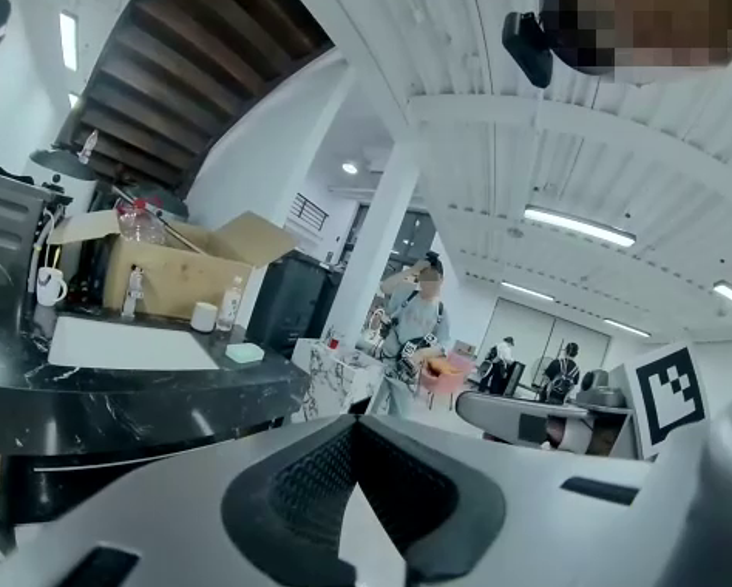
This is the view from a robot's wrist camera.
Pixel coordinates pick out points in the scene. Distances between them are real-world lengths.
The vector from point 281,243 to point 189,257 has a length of 1.5 ft.
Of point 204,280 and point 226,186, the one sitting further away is point 226,186.
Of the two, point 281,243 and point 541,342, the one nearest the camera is point 281,243.
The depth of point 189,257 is 2.4 ft.
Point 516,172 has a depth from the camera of 6.6 ft.
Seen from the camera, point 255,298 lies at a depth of 4.2 ft.
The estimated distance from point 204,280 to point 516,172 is 9.0 ft.
